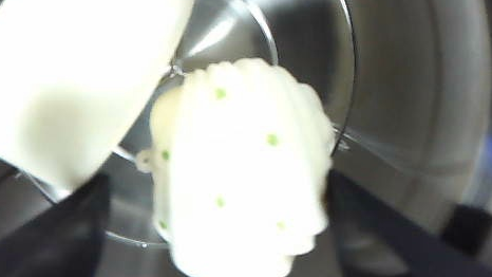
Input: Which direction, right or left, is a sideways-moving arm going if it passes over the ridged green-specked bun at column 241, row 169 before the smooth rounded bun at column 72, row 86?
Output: Left.
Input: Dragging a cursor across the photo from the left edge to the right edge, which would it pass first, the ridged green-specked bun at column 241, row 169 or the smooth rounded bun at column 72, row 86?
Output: The smooth rounded bun.
